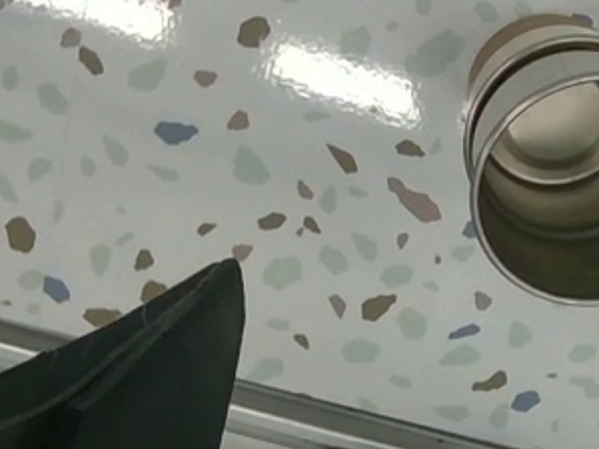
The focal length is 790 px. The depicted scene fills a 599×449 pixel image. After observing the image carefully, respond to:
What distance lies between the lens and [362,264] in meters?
0.39

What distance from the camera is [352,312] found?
401 millimetres

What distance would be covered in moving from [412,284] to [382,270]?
0.055ft

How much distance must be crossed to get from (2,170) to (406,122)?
192 millimetres

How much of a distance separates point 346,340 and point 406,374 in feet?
0.12

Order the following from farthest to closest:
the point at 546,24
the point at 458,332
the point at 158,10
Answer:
the point at 458,332, the point at 158,10, the point at 546,24

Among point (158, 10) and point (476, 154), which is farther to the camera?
point (158, 10)

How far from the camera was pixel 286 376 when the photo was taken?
0.42 meters

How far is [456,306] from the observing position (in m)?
0.39

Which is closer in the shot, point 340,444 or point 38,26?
point 38,26

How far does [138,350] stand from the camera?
103 millimetres

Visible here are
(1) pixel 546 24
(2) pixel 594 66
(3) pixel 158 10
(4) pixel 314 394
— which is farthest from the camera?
(4) pixel 314 394

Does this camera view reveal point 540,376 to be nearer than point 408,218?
No

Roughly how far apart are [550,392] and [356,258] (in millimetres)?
127

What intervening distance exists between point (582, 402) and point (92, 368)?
1.183ft

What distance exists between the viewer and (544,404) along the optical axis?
0.41 m

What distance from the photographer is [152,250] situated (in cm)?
40.3

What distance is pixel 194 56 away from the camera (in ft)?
1.18

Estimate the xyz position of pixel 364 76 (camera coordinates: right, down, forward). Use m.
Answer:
(0.029, -0.066, 0.351)

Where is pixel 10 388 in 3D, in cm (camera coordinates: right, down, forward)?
(-3.1, 1.8, 9.2)

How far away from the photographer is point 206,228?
394mm

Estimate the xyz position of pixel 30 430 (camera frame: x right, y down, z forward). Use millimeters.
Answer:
(-24, 19, 78)

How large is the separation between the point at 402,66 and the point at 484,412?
191 millimetres
